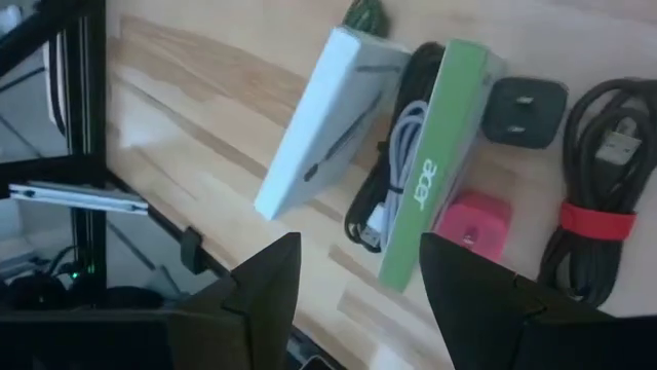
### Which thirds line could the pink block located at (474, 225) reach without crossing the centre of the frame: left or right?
right

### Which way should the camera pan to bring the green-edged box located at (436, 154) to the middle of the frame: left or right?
right

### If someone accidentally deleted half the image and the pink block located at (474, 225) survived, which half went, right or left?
left

